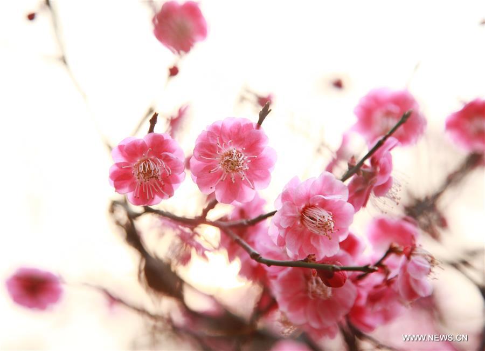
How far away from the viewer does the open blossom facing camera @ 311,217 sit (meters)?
Around 0.189 meters.
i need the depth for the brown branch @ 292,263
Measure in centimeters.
Around 17.2 centimeters.
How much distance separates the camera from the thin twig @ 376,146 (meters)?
Around 0.187 meters.
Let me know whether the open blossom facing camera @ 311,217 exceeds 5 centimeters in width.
No.
